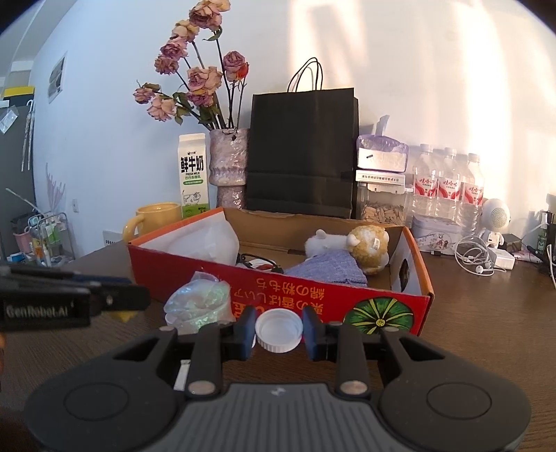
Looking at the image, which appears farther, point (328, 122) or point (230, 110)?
point (230, 110)

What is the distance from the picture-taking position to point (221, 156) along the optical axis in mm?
603

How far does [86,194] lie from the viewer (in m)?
1.128

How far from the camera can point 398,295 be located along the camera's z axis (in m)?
0.181

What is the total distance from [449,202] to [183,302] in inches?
22.73

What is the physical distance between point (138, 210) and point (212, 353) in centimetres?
48.1

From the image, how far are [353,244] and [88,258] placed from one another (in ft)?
1.597

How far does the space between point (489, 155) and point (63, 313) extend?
0.767 m

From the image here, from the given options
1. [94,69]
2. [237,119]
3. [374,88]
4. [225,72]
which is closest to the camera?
[225,72]

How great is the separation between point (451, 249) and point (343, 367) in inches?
20.14

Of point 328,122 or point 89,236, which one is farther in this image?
point 89,236

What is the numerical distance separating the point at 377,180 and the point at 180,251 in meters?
0.370

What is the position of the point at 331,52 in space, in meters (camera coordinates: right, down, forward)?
(0.136, -0.519, 0.518)

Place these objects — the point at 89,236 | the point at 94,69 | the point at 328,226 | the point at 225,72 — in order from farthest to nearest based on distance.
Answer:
the point at 89,236 > the point at 94,69 > the point at 225,72 > the point at 328,226

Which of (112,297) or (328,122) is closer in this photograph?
(112,297)

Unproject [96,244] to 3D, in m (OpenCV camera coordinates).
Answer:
(-1.053, -0.035, 1.222)

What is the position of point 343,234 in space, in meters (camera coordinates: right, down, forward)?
(0.103, -0.027, 0.407)

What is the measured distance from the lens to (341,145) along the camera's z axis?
19.53 inches

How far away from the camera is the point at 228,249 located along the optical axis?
0.289 meters

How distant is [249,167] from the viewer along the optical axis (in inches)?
23.74

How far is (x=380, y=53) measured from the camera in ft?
1.551

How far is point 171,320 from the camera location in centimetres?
20.5

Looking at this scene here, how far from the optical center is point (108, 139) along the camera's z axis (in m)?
0.935
